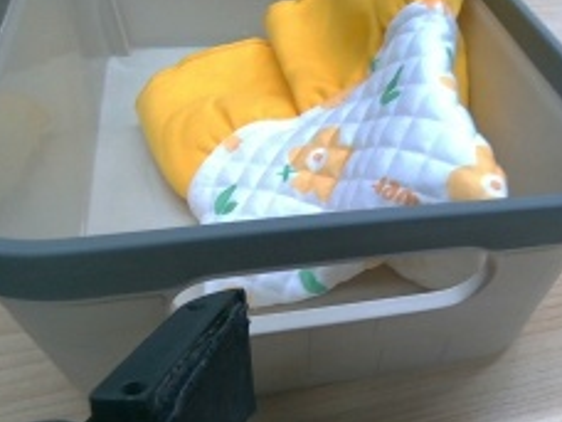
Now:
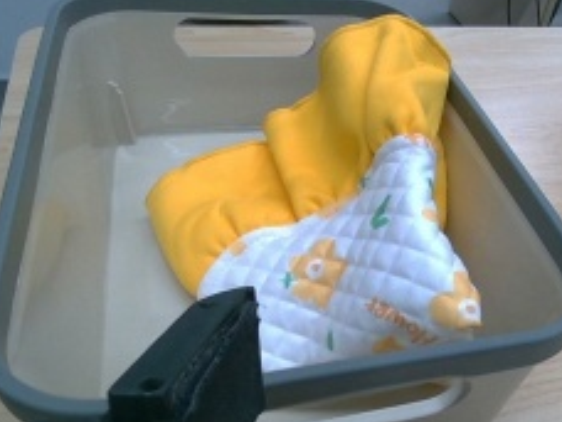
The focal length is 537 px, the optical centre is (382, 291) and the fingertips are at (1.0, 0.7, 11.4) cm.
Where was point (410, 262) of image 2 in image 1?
[424, 134]
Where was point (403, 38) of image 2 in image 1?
out of view
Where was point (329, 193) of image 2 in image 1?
[335, 84]
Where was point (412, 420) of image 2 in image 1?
[427, 312]
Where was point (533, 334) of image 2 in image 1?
out of view
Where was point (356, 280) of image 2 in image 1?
[362, 162]
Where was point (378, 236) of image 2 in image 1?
[388, 111]
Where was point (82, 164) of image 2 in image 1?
[67, 71]
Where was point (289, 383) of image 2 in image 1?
[273, 235]
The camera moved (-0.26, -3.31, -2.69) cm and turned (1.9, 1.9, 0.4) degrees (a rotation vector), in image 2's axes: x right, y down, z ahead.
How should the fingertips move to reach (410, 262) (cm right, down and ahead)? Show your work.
In image 1: (424, 134)
Lens distortion: small
With the camera's turn undone = (424, 134) rotated by (-1.9, -1.9, -0.4) degrees = (405, 153)
Shift in y = 153 - 262 = -109 px
Pixels from centre = 153 - 291 = -138 px
Depth = (focal length * move down - pixels from centre * move ahead) / shift = (537 * (-3.31) - (-138) * (-2.69)) / (-109) = (-1777.47 - 371.22) / (-109) = -2148.69 / (-109) = 19.7 cm
Right of the camera = (x - centre x) * depth / focal length = (410 - 382) * 19.7 / 537 = 1.0 cm
Down from the camera = (y - centre y) * depth / focal length = (262 - 291) * 19.7 / 537 = -1.1 cm
From the fingertips = (right, down, depth) - fingertips = (1.0, -1.1, 19.7) - (1.0, 0.7, 11.4) = (0.0, -1.8, 8.3) cm
Between the fingers? no
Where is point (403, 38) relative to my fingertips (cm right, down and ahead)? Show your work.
In image 1: out of view, so can't triangulate
Depth: about 25.1 cm
Right of the camera = (x - centre x) * depth / focal length = (403 - 382) * 25.1 / 537 = 1.0 cm
Down from the camera = (y - centre y) * depth / focal length = (38 - 291) * 25.1 / 537 = -11.8 cm
From the fingertips = (right, down, depth) - fingertips = (1.0, -11.8, 25.1) - (1.0, 0.7, 11.4) = (0.0, -12.5, 13.7) cm
Between the fingers? no
